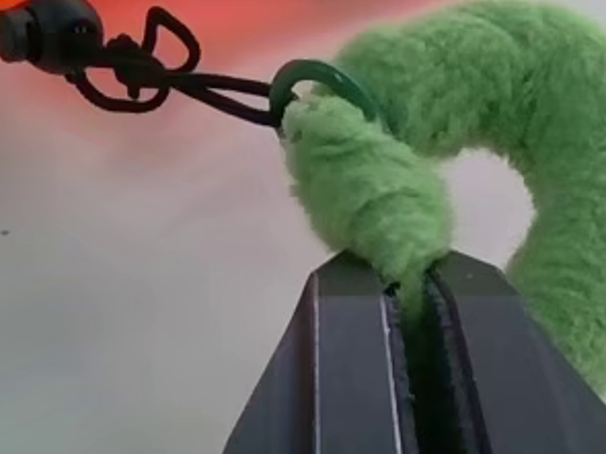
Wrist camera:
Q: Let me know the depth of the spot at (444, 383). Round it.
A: Roughly 0.07 metres.
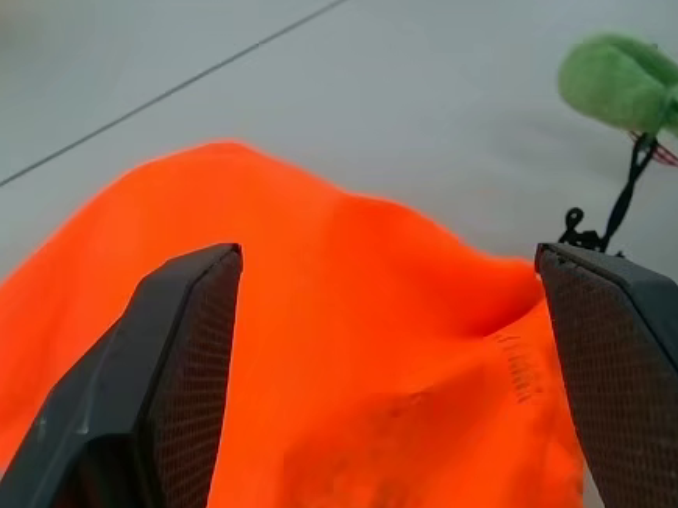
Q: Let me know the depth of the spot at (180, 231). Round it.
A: Roughly 0.20 metres.
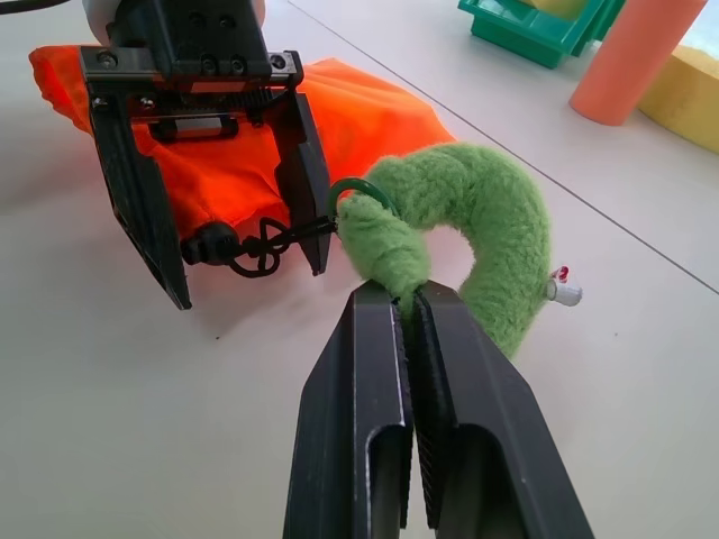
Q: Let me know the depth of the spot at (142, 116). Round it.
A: Roughly 0.15 metres.
